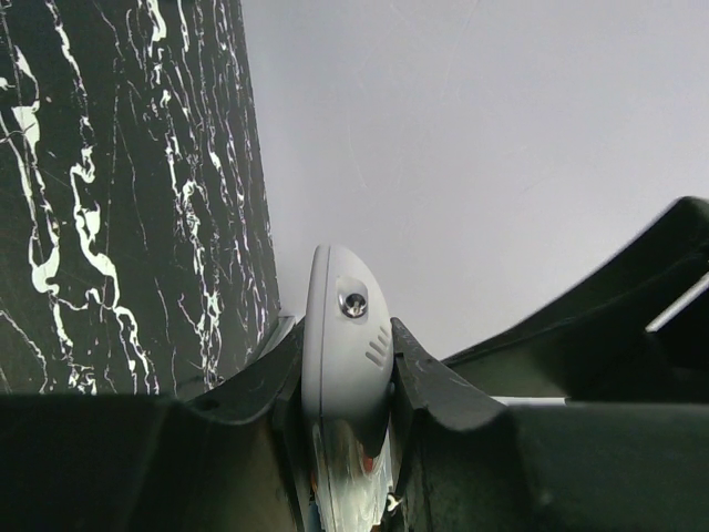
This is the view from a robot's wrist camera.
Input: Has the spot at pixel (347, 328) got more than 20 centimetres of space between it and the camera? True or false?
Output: False
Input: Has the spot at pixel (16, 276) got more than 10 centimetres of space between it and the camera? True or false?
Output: True
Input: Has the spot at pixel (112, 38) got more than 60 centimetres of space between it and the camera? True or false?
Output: False
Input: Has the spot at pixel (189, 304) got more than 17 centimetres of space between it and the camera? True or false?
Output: True
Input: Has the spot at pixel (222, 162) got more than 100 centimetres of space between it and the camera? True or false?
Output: False
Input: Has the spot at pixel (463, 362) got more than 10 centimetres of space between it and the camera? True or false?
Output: True
